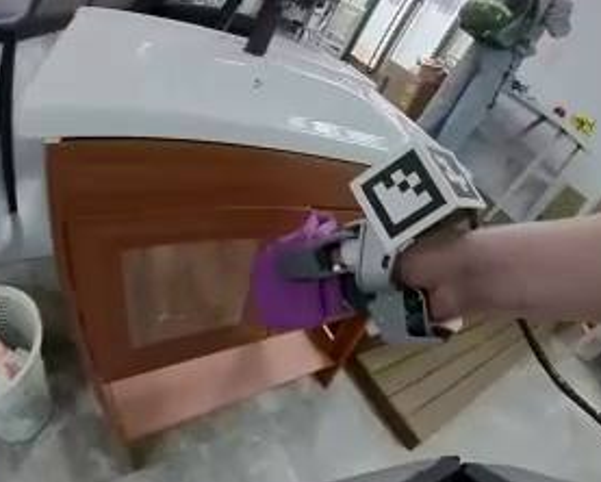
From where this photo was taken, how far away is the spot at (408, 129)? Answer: Roughly 64.6cm.
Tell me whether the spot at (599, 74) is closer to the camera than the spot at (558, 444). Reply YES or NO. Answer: NO.
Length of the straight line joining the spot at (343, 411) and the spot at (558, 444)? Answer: Roughly 104.3cm.
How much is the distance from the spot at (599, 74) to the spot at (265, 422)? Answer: Roughly 299.1cm.
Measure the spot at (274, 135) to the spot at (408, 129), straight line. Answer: Roughly 37.8cm.
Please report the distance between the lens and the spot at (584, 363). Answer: Roughly 148.3cm.
